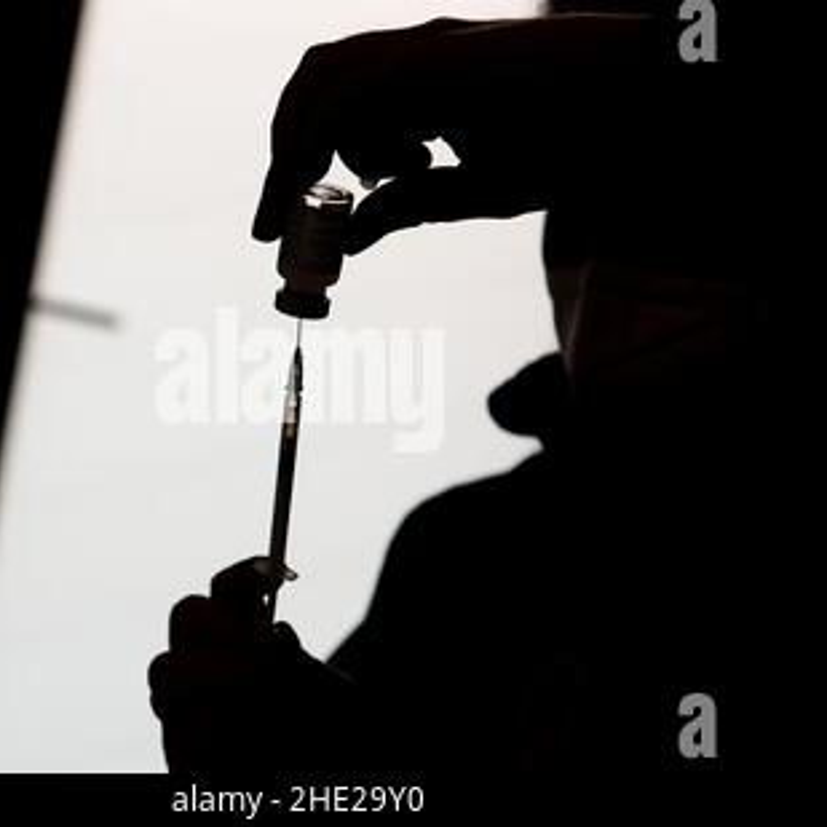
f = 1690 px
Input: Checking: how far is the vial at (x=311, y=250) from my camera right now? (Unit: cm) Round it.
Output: About 45 centimetres from the camera.
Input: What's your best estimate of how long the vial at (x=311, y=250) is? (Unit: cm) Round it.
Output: It comes to about 4 centimetres.
